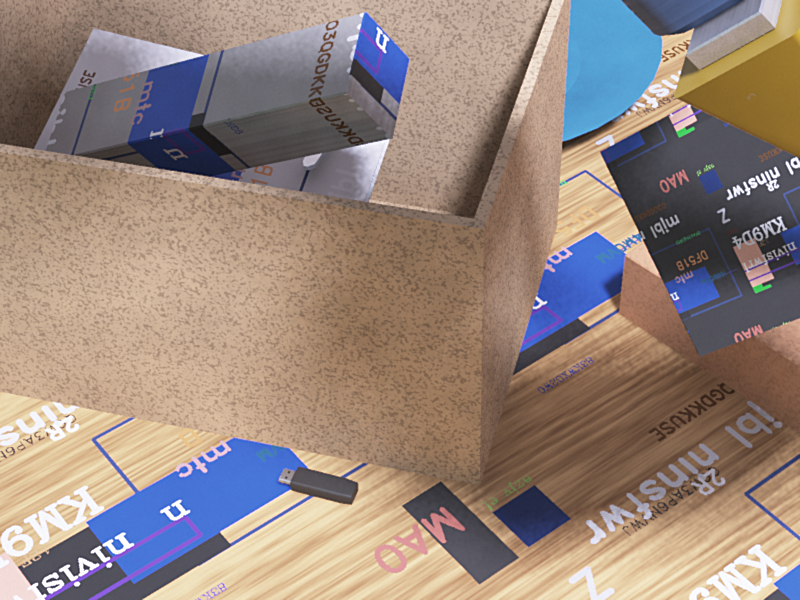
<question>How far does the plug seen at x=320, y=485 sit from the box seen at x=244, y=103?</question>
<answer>around 19.4 cm</answer>
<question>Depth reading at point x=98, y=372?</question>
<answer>around 78.4 cm</answer>
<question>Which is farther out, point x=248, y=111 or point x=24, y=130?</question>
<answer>point x=24, y=130</answer>
